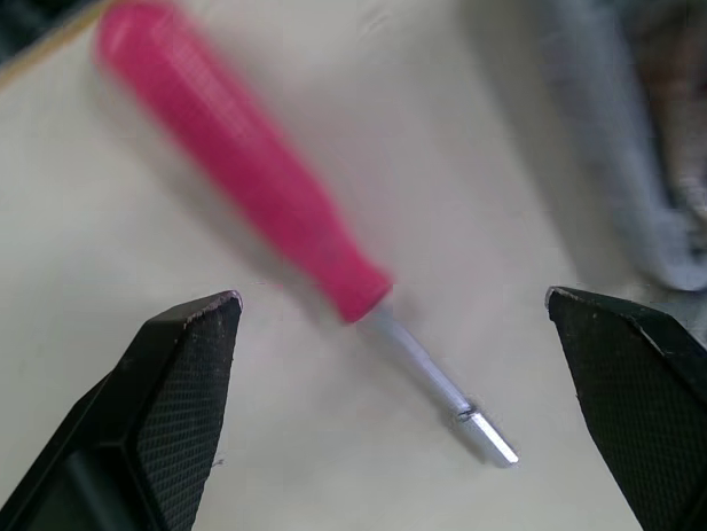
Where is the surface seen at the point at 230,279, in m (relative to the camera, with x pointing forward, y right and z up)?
(0.121, -0.033, -0.004)

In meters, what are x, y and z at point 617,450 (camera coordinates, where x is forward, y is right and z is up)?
(0.076, 0.045, -0.032)

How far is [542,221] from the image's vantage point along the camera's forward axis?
0.136 m

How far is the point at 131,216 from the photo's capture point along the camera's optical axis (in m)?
0.112

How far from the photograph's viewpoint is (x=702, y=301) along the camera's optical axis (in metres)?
0.143

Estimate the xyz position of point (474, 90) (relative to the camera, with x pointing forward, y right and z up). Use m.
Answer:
(0.119, 0.032, 0.047)

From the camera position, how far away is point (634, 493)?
71 mm

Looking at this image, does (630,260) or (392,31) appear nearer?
(392,31)

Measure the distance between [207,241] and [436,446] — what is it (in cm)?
10.2

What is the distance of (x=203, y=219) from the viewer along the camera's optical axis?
11.5 centimetres

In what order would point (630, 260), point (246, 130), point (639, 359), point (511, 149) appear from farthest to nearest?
point (630, 260) → point (511, 149) → point (246, 130) → point (639, 359)

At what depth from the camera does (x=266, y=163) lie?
103 millimetres

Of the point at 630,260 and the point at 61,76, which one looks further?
the point at 630,260

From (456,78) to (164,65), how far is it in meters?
0.071

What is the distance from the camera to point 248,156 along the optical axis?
10.1 cm

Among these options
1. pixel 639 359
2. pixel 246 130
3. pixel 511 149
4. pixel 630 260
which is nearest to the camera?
pixel 639 359

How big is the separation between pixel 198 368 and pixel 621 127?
117 mm

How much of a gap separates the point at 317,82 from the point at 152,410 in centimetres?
8.6

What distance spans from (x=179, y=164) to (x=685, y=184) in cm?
14.2

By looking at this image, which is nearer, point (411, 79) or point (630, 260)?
point (411, 79)

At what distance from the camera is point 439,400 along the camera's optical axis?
14.8 cm

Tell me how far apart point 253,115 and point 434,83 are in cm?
4.8

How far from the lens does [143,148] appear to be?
0.353ft
